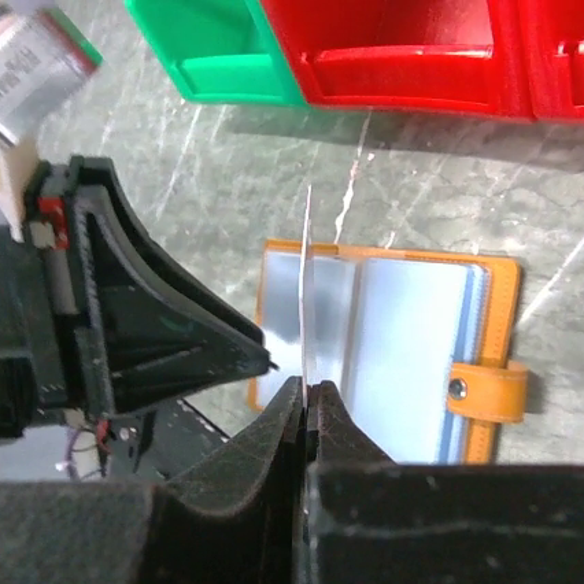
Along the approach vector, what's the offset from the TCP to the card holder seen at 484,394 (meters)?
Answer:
Approx. 0.034 meters
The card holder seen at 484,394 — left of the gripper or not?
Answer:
No
